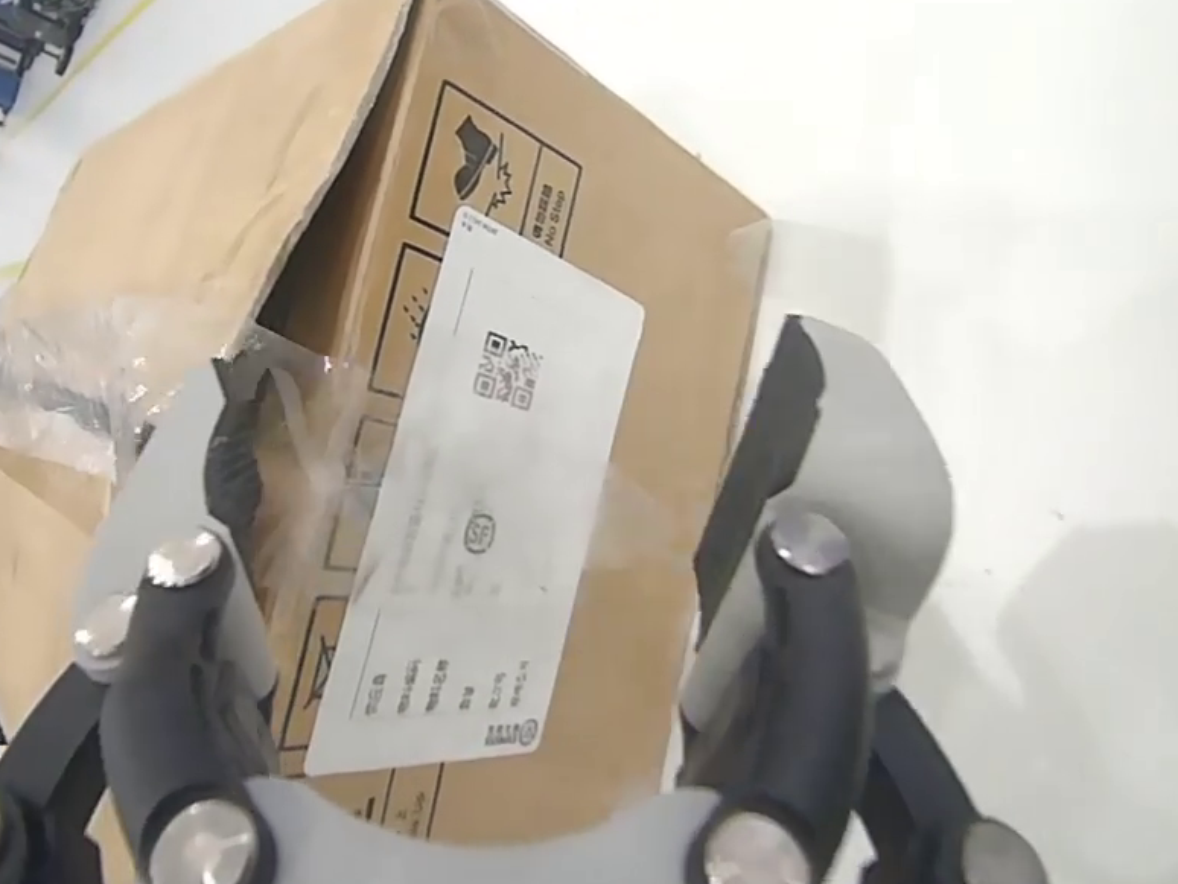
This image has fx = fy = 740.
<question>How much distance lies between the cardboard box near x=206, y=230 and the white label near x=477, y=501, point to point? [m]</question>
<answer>0.093 meters</answer>
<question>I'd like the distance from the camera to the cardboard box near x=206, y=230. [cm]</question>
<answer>17.6 centimeters</answer>
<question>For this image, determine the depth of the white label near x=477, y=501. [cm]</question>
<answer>18.1 centimeters</answer>
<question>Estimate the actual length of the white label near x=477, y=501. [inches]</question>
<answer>5.2 inches</answer>
